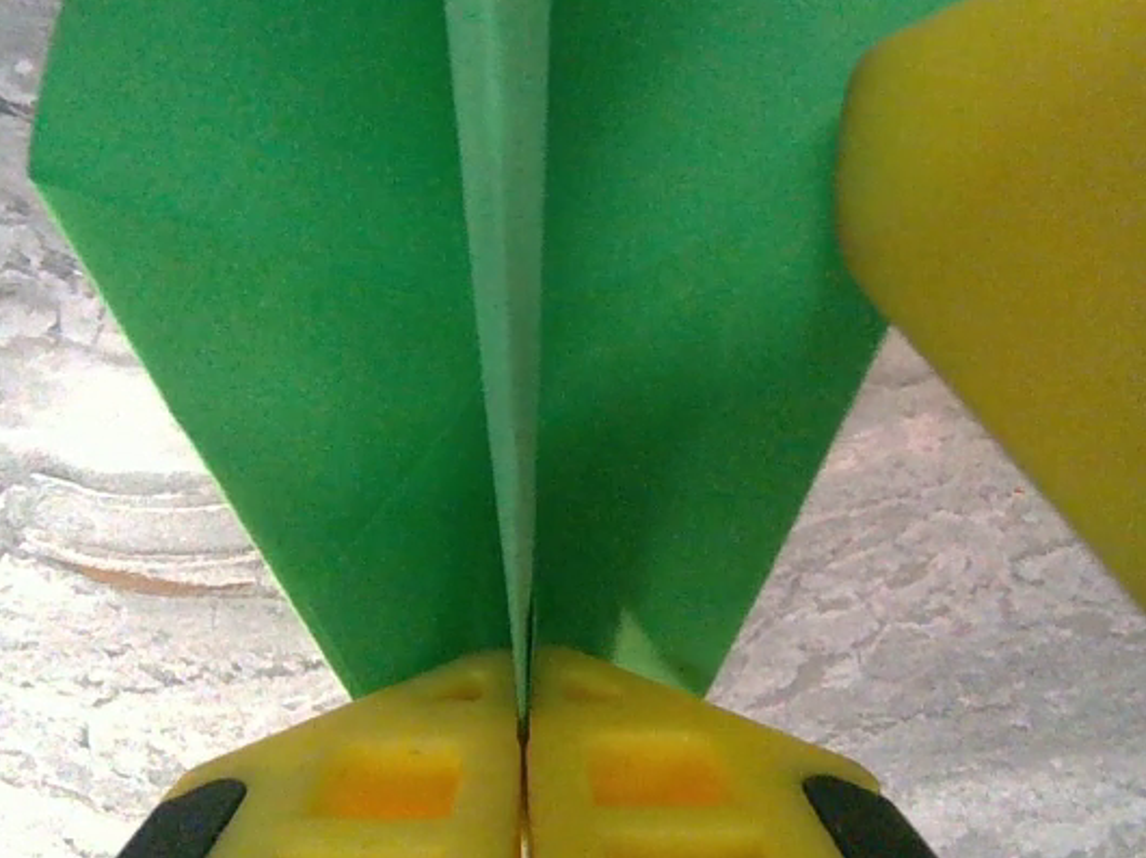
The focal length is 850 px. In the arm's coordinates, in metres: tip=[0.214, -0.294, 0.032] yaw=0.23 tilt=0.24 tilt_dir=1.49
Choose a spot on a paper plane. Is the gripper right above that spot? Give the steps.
Paper plane: at (303, 245)
Where the gripper would land: (513, 643)
Error right in the image ≈ -0.023 m
Error up in the image ≈ 0.048 m
Image right, in the arm's axes = (cos(yaw), sin(yaw)) = (cos(0.23), sin(0.23)) = (0.974, 0.228)
Image up, in the arm's axes = (-sin(yaw), cos(yaw)) = (-0.228, 0.974)
Move = error right * image right + error up * image up = -0.023 * (0.974, 0.228) + 0.048 * (-0.228, 0.974) = (-0.033, 0.042) m
Goal = tip + move = (0.214, -0.294) + (-0.033, 0.042) = (0.181, -0.252) m
Length of the move = sqrt((-0.033)^2 + 0.042^2) = 0.053 m
Lined up (within 0.02 m)? 0.053 >= 0.02, so no
